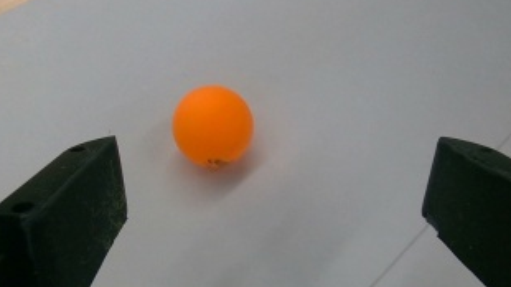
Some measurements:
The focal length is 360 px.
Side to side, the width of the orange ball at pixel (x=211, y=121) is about 3.8 centimeters.
